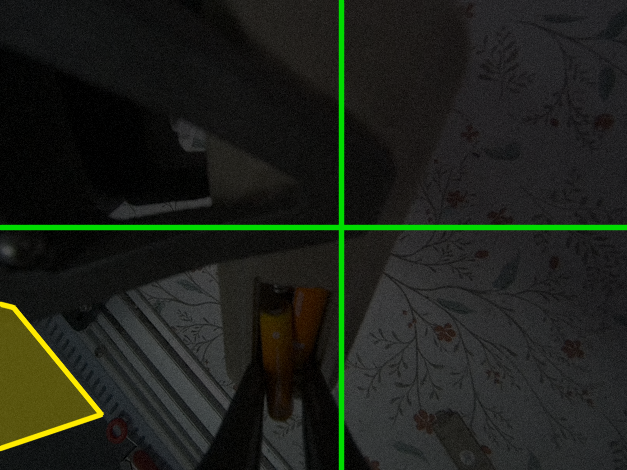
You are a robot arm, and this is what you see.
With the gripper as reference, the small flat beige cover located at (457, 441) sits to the right.
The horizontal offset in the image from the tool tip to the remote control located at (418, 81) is 23 millimetres right.
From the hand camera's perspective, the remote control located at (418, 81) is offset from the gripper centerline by 88 millimetres up.
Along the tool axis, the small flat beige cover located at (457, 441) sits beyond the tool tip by 56 millimetres.
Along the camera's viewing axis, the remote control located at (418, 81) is 43 millimetres out.
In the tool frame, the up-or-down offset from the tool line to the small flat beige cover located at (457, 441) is 156 millimetres down.
